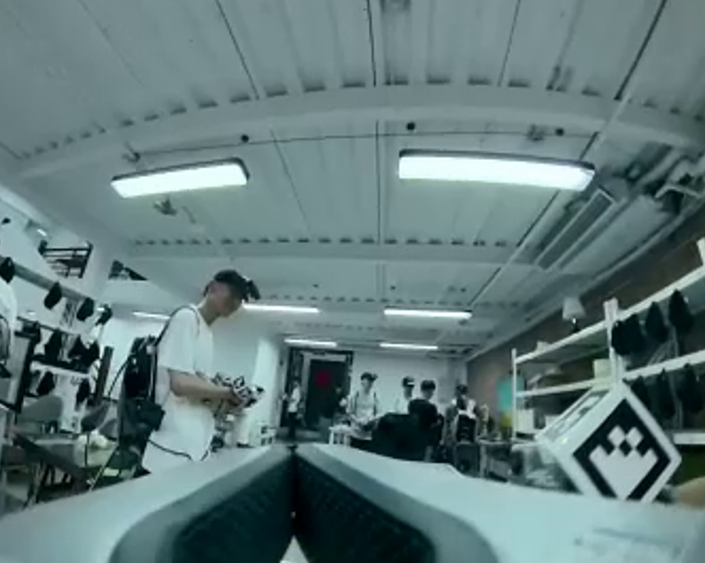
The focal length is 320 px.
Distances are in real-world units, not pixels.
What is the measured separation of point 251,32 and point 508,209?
7.766 ft

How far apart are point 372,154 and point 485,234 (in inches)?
59.44

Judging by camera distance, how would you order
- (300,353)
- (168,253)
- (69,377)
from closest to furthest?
(69,377), (168,253), (300,353)

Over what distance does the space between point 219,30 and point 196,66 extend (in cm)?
29.0

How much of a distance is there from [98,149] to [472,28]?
2.512 meters

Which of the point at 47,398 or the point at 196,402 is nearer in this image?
the point at 196,402

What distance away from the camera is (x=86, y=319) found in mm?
2451

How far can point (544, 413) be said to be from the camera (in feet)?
9.996

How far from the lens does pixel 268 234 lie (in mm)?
3289

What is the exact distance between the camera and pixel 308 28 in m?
1.342

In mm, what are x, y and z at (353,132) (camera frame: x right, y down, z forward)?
(33, -973, 2006)

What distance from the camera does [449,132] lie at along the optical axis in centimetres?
198.0

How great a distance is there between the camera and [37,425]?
1.635 m

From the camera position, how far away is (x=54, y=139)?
5.824 feet

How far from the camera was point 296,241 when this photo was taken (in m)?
3.386

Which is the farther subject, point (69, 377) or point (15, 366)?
point (69, 377)

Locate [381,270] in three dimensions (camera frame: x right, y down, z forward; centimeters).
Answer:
(34.1, -12.4, 382.4)

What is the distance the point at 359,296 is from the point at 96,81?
3763mm

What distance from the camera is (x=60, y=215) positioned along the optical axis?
8.038ft

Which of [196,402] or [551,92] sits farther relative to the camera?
[551,92]

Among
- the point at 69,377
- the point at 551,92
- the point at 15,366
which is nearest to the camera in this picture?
the point at 15,366

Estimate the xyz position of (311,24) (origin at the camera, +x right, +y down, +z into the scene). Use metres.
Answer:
(-0.146, -1.270, 1.322)

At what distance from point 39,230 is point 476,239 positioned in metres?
7.967
